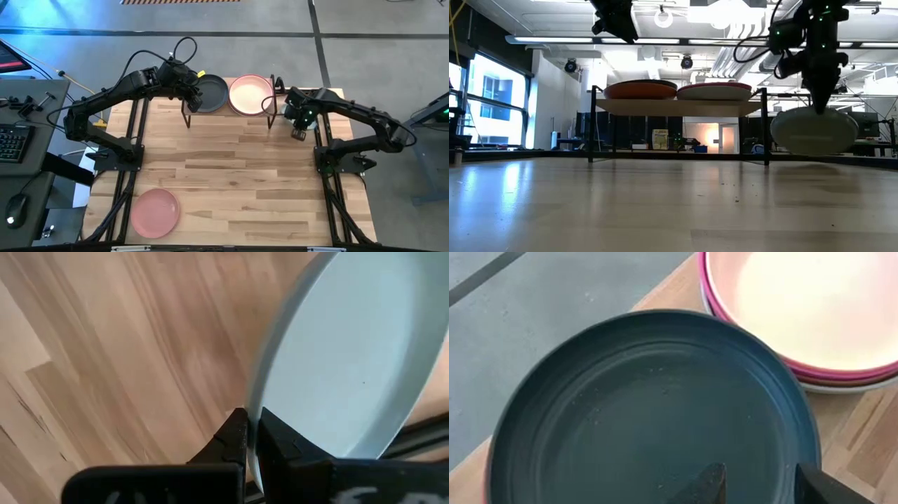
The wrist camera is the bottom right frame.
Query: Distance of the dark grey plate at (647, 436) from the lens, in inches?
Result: ~9.8 inches
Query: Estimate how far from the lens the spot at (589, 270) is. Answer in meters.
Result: ~1.824 meters
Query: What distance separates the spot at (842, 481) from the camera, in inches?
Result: ~15.2 inches
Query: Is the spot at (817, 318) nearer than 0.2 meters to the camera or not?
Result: no
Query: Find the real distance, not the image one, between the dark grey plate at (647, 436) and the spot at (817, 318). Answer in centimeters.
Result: ~15.9 centimeters
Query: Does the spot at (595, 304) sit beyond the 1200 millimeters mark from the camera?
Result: yes
